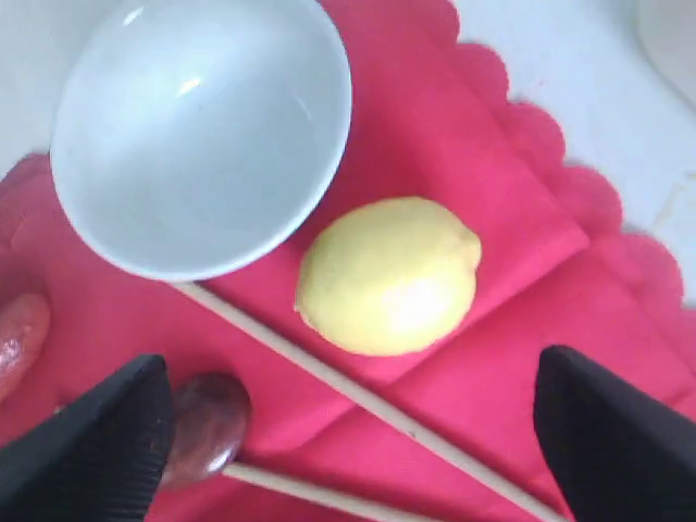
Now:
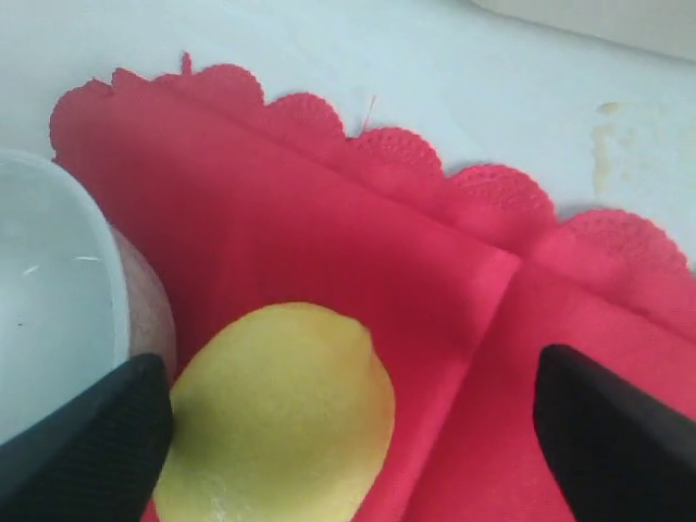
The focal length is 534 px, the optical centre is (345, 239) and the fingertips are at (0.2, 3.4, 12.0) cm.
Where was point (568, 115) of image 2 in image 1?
[663, 167]
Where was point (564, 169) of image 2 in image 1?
[642, 201]
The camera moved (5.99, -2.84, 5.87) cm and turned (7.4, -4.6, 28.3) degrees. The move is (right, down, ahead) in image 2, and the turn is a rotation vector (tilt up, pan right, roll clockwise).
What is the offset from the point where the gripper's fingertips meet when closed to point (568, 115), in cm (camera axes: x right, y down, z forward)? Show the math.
Same point in image 1: (663, 167)
Lens distortion: small
Corrected for the turn = (663, 167) rotated by (-7.4, 4.6, -28.3) degrees = (654, 77)
Parallax in x = 654 − 568 = 86 px
Pixels from centre = 654 − 345 = 309 px
Depth = (focal length × move right − pixels from centre × move ahead) ÷ parallax = (534 × 5.99 − 309 × 5.87) ÷ 86 = (3198.66 − 1813.83) ÷ 86 = 1384.83 ÷ 86 = 16.1 cm
Right of the camera = (x − centre x) × depth ÷ focal length = (568 − 345) × 16.1 ÷ 534 = 6.7 cm
Down from the camera = (y − centre y) × depth ÷ focal length = (115 − 239) × 16.1 ÷ 534 = -3.7 cm
Offset = (right, down, depth) − fingertips = (6.7, -3.7, 16.1) − (0.2, 3.4, 12.0) = (6.5, -7.1, 4.1) cm
Would closing now pinch that exact spot? no
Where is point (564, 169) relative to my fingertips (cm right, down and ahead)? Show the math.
Same point in image 1: (642, 201)
Lens distortion: small
Corrected for the turn = (642, 201) rotated by (-7.4, 4.6, -28.3) degrees = (654, 116)
Parallax in x = 654 − 564 = 90 px
Pixels from centre = 654 − 345 = 309 px
Depth = (focal length × move right − pixels from centre × move ahead) ÷ parallax = (534 × 5.99 − 309 × 5.87) ÷ 90 = (3198.66 − 1813.83) ÷ 90 = 1384.83 ÷ 90 = 15.4 cm
Right of the camera = (x − centre x) × depth ÷ focal length = (564 − 345) × 15.4 ÷ 534 = 6.3 cm
Down from the camera = (y − centre y) × depth ÷ focal length = (169 − 239) × 15.4 ÷ 534 = -2.0 cm
Offset = (right, down, depth) − fingertips = (6.3, -2.0, 15.4) − (0.2, 3.4, 12.0) = (6.1, -5.4, 3.4) cm
Would closing now pinch that exact spot? no
